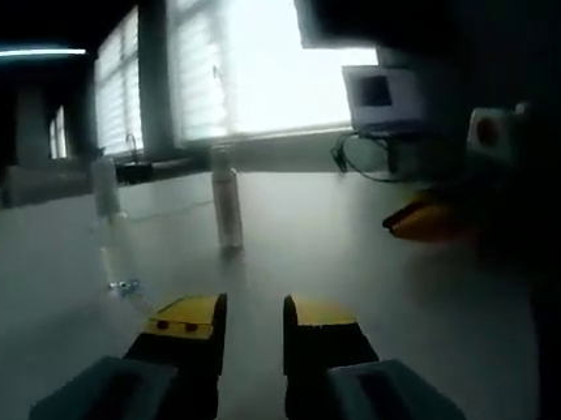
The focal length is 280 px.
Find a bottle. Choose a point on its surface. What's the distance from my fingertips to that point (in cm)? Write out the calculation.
Where the fingertips would meet: pixel (236, 288), depth: about 12.4 cm
Bottle: pixel (227, 204), depth: about 31.7 cm
Ahead = object depth - fingertip depth = 31.7 - 12.4 = 19.3 cm
Right of the fingertips: about -1.4 cm
Down from the fingertips: about -2.4 cm
Total distance = sqrt(ahead^2 + right^2 + down^2) = sqrt(19.3^2 + (-1.4)^2 + (-2.4)^2) = 19.5 cm
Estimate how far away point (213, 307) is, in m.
0.103
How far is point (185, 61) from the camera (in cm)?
211.0
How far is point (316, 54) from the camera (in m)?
1.357
